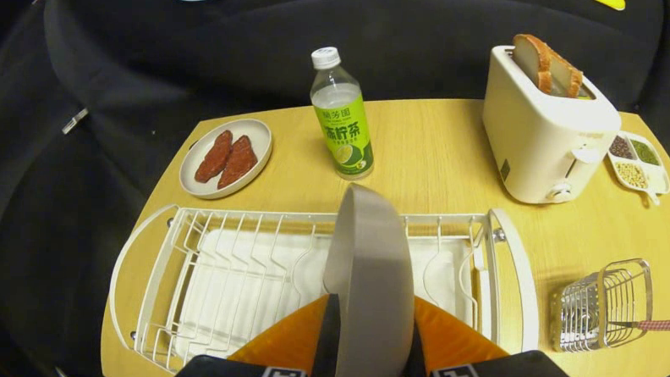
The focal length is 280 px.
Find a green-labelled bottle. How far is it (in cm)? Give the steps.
Position in the image: (341, 119)
Edge pixels: (317, 118), (365, 108)
Apparent span = sqrt((365 - 317)**2 + (118 - 108)**2) = 49 px
Actual span ~ 5.8 cm
Depth = focal length * actual span / apparent span = 280 * 5.8 / 49 = 33.1 cm
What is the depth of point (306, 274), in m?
0.314
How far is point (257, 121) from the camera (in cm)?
49.4
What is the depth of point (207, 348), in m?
0.252
